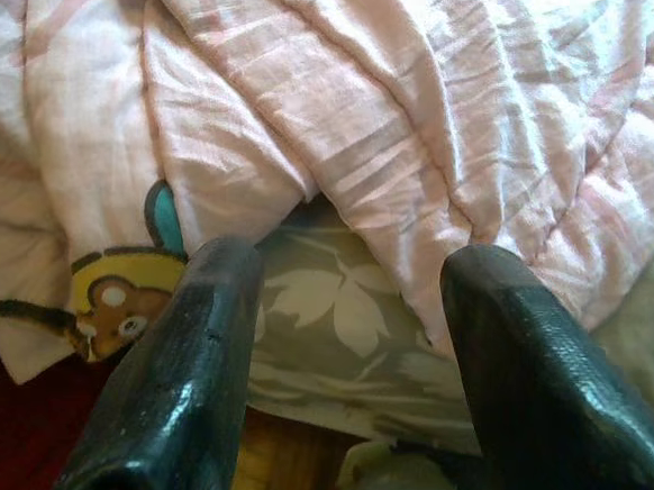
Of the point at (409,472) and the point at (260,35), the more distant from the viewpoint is the point at (409,472).
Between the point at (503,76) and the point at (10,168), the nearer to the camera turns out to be the point at (10,168).
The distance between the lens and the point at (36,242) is 218 mm.
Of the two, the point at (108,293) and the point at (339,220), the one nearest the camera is the point at (108,293).
